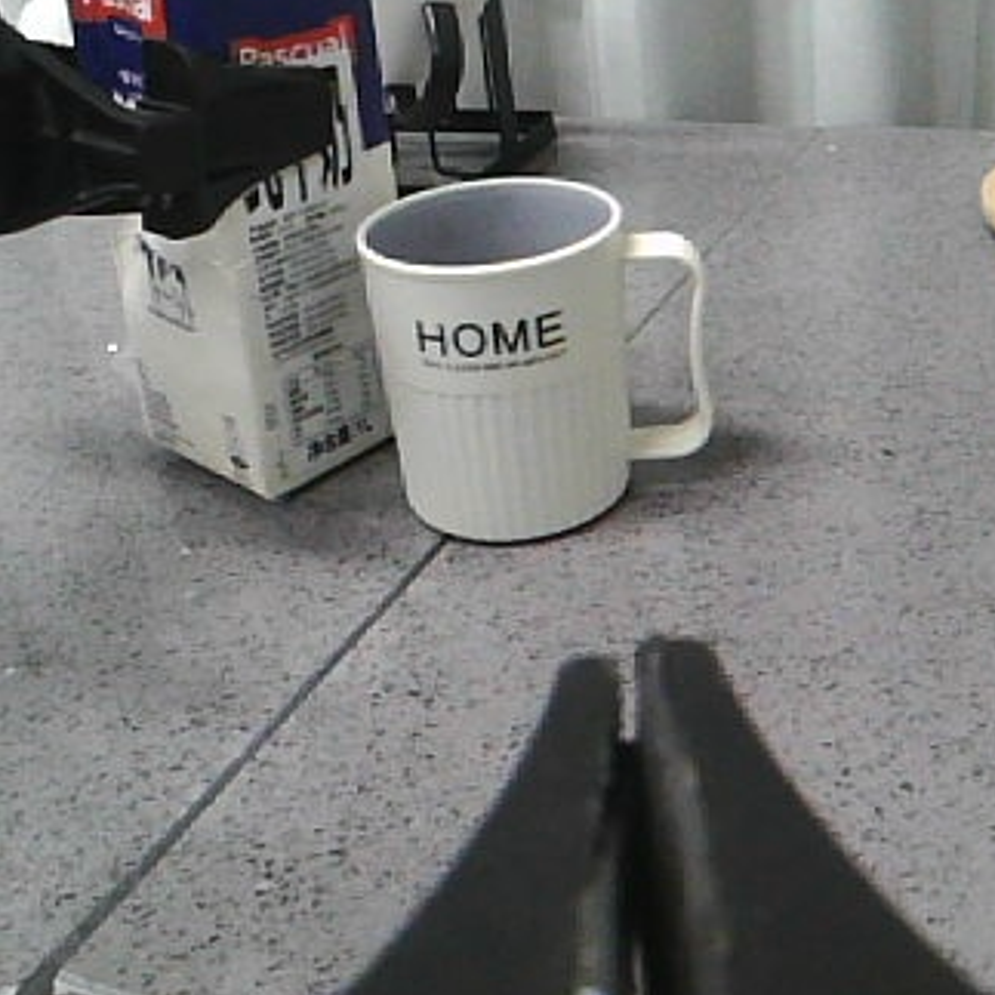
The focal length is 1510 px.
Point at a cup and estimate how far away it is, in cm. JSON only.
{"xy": [528, 374], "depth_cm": 45.4}
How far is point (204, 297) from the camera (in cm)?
48.5
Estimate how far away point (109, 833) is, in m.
0.378
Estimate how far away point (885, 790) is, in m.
0.370
